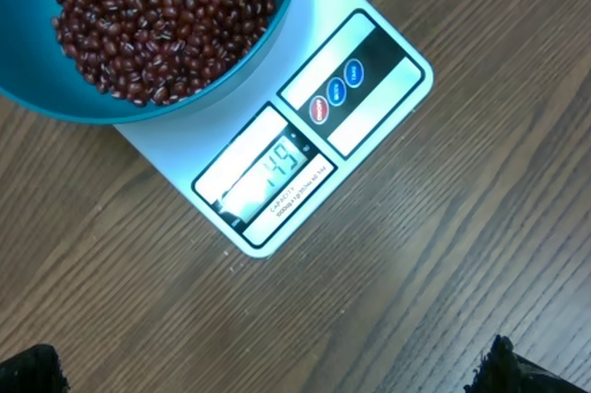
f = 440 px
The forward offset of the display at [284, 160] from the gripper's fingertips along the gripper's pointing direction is 0.172 meters.
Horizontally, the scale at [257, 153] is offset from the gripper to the left.
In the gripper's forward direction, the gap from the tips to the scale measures 0.174 meters.
